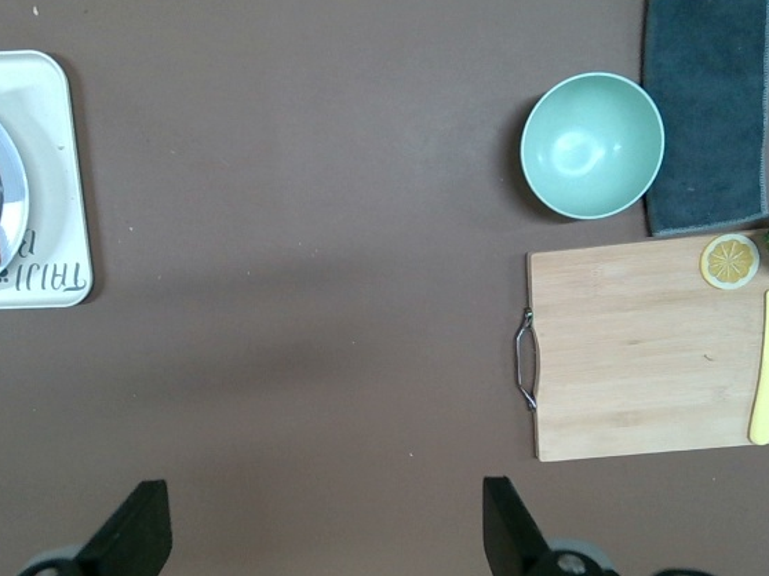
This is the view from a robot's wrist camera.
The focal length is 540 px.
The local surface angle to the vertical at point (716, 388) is 89°.
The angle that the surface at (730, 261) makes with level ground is 2°.
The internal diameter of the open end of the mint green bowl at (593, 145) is 12.1 centimeters.
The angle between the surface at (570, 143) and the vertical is 83°.
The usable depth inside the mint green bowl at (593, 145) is 3.9 centimeters.
